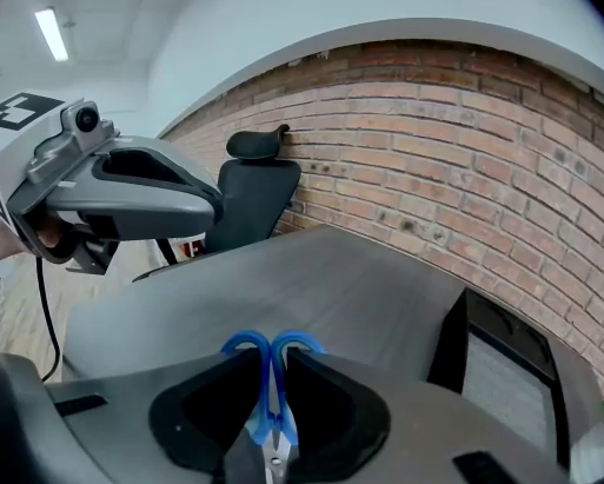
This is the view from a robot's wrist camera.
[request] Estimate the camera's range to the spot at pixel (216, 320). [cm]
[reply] 22.0
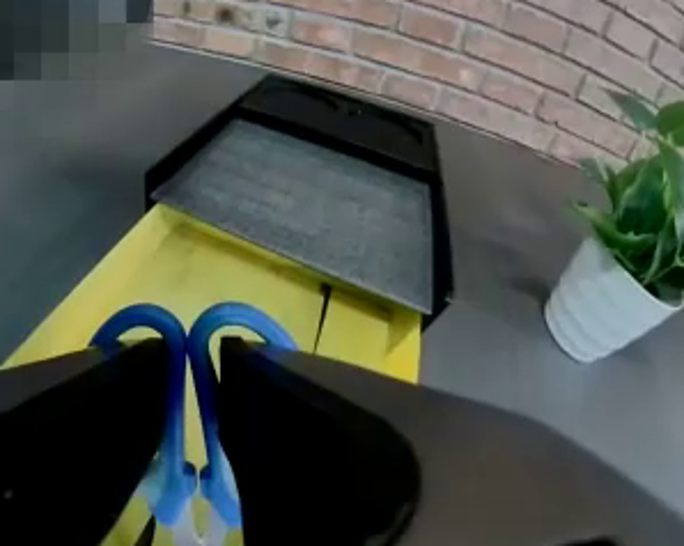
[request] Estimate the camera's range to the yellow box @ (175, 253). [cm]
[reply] 24.2
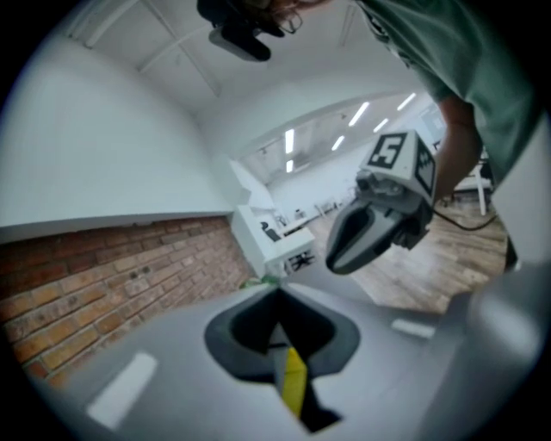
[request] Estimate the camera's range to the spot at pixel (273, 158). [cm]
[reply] 435.2
